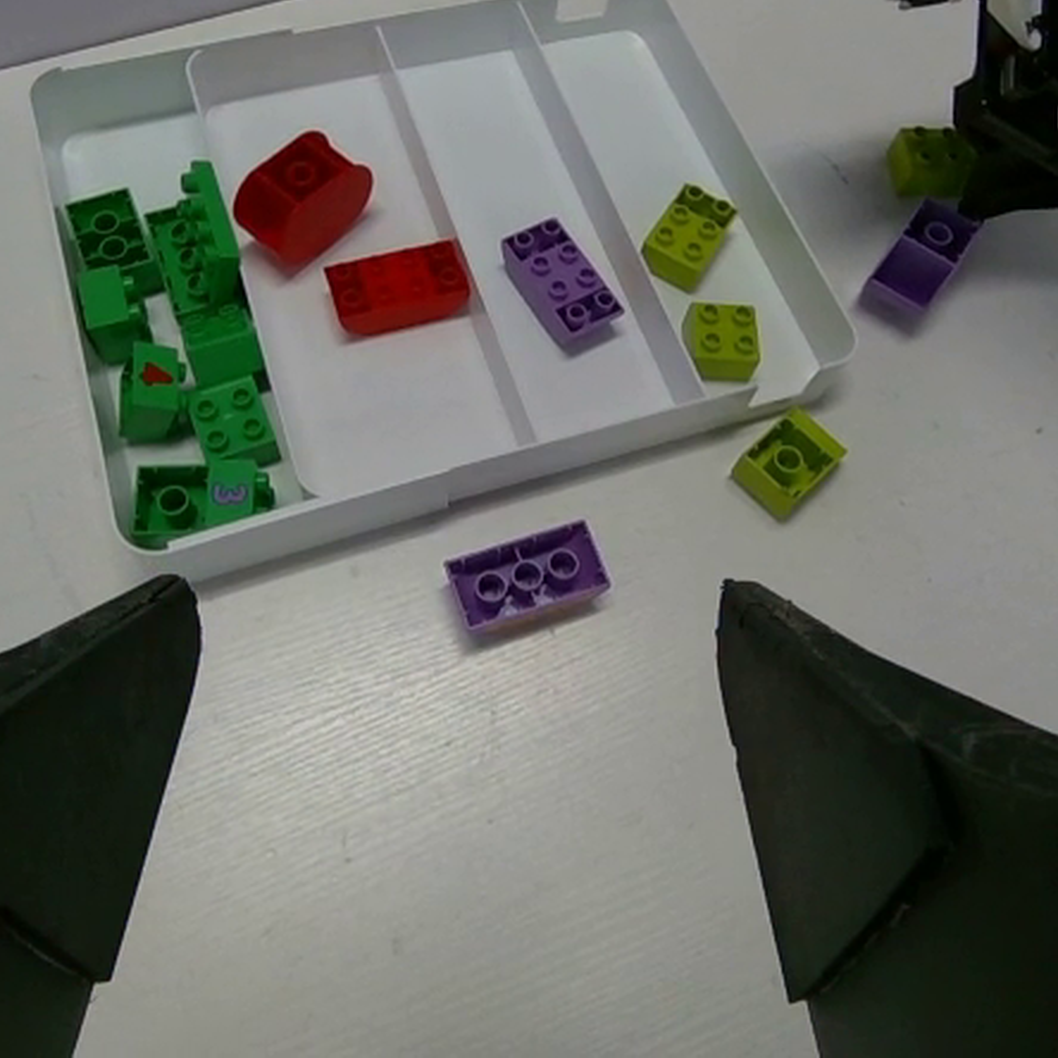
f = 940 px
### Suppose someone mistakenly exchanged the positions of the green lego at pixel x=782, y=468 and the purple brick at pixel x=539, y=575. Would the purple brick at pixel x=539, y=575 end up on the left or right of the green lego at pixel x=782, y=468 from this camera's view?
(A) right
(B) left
(A) right

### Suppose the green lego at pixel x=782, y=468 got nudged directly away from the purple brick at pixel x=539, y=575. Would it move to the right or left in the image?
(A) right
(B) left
(A) right

